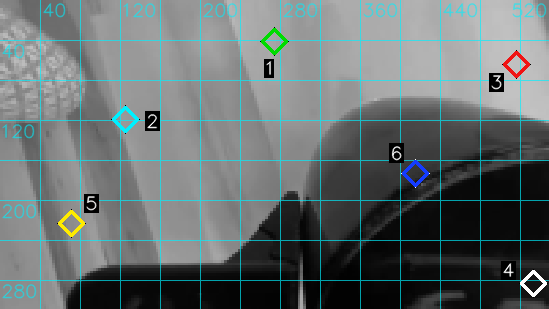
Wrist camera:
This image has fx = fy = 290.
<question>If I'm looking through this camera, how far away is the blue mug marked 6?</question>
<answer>roughly 61 millimetres</answer>
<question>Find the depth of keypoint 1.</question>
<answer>roughly 192 millimetres</answer>
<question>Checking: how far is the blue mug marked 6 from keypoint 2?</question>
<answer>roughly 241 millimetres</answer>
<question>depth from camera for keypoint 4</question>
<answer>roughly 35 millimetres</answer>
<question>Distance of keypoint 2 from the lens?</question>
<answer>roughly 242 millimetres</answer>
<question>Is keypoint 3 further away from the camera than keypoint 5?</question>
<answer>no</answer>
